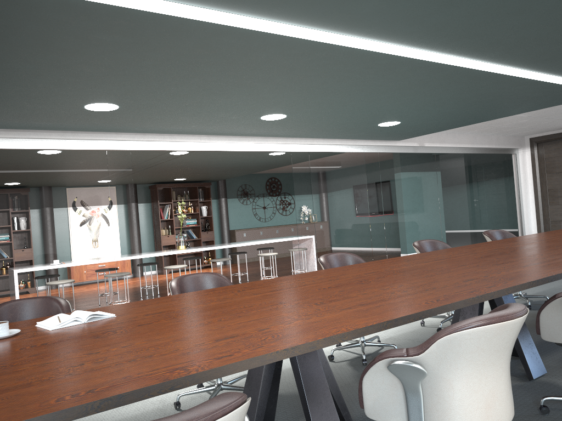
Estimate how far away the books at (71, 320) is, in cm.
213.5
